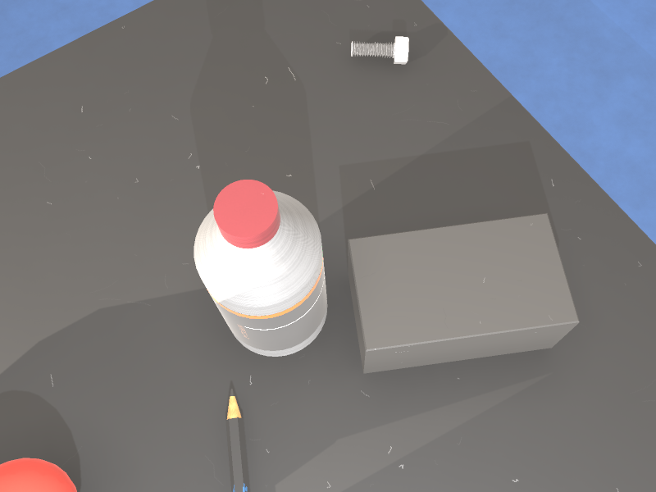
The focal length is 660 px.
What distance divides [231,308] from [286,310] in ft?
0.094

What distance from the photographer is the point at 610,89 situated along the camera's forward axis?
52.21 inches

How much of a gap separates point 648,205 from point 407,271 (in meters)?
1.001

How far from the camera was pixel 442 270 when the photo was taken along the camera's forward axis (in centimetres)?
38.7

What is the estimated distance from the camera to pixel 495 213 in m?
0.464

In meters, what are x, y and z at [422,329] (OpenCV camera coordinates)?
(0.053, 0.047, 0.373)

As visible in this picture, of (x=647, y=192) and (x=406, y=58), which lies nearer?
(x=406, y=58)

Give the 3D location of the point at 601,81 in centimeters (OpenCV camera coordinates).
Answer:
(55.0, -33.1, 133.5)

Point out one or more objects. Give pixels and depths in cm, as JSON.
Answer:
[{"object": "bottle", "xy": [263, 267], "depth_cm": 32.3}, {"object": "bolt", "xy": [384, 49], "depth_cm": 50.8}, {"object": "box", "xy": [458, 293], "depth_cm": 38.1}]

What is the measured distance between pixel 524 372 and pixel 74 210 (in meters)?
0.328

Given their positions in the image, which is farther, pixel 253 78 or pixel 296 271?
pixel 253 78

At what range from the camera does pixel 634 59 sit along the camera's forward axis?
1.354m

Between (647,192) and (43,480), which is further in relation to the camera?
(647,192)

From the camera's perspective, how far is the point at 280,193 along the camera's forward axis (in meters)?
0.355

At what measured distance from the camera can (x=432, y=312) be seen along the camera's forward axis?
1.236 ft

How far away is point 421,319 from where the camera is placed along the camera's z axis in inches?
14.77

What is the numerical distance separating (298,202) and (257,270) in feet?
0.167

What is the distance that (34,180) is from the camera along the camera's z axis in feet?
1.591
